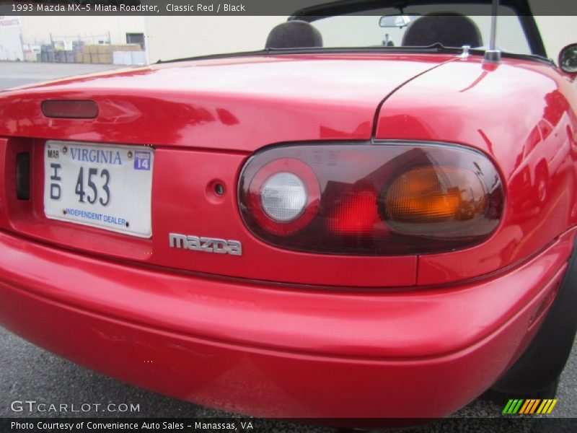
What's the distance from my viewpoint to the amber turn signal lens at pixel <435, 198>?
=> 1.119 m
Does a 0.06 m opening suffice to grasp the clear reverse light lens at pixel <283, 197> across its width? Return a boolean.
=> false
If you measured the red taillight lens at pixel <371, 198> with a tape, what would you get along its longest side?
=> 0.405 m
distance from camera to the red taillight lens at pixel <371, 198>?
=> 1.131 m
